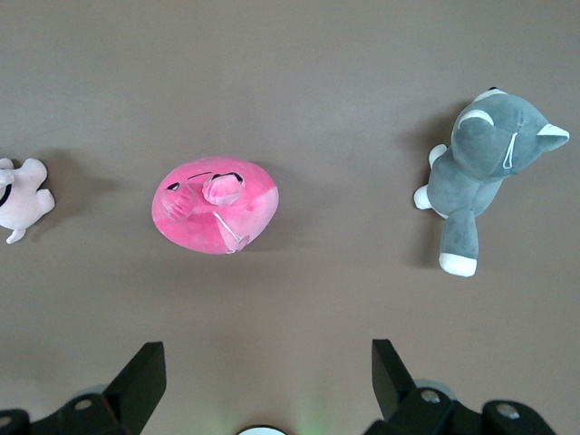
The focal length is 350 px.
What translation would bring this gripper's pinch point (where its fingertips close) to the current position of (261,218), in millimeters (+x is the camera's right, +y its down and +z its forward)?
(-33, -60, 341)

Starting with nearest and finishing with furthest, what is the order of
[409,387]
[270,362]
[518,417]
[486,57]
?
[518,417] → [409,387] → [486,57] → [270,362]

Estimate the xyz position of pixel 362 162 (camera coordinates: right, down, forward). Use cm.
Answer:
(11.9, -9.5, 59.1)

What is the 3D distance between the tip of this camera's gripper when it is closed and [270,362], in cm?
54.3

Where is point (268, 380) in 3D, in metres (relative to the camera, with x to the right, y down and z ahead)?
(-0.045, 0.309, 0.669)

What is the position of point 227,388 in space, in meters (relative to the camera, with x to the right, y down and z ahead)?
(-0.126, 0.328, 0.675)

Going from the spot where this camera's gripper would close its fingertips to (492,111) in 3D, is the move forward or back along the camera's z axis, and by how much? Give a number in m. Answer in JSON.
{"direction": "forward", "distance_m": 0.273}

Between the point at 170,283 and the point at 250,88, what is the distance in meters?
0.371

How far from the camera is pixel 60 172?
1.995ft

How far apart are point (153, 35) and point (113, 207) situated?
29.5 cm

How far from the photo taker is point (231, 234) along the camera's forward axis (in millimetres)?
475

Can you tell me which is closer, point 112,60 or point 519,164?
point 519,164

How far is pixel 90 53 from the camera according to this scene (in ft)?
1.876

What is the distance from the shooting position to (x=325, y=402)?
67.4cm

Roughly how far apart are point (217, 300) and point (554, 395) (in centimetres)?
65.6

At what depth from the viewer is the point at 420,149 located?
584 mm

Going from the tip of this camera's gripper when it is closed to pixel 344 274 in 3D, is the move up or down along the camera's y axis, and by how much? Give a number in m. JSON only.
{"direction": "down", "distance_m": 0.039}

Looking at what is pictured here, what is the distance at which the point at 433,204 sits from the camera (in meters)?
0.555

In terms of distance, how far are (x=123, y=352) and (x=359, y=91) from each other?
0.643 meters

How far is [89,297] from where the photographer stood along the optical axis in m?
0.648

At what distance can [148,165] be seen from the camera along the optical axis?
0.602 m

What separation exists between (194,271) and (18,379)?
424mm

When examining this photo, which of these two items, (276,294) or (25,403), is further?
(25,403)

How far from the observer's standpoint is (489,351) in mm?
644

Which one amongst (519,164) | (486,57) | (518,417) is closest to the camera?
(518,417)

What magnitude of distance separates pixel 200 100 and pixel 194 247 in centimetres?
25.5
